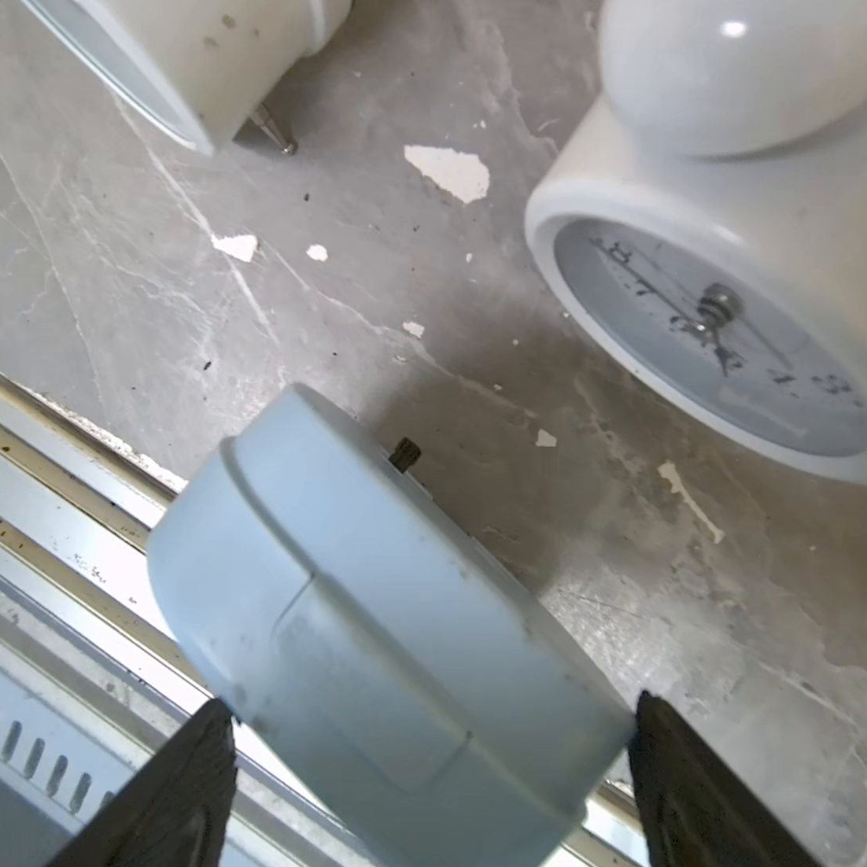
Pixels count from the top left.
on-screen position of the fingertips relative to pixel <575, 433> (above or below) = Below.
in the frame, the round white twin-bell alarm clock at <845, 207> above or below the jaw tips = Above.
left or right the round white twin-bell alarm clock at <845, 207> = Right.
